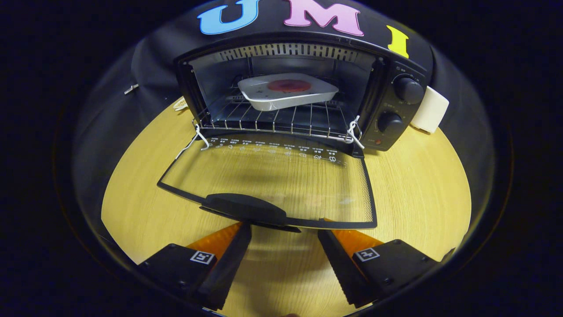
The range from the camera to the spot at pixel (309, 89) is twenty centimetres.
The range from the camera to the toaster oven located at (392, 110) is thirteen centimetres.
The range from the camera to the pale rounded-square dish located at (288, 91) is nineteen centimetres.
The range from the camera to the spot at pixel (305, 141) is twenty-three centimetres.
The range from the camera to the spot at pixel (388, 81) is ten centimetres.
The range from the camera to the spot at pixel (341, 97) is twenty-three centimetres.
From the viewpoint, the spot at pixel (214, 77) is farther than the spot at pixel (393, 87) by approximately eight centimetres.
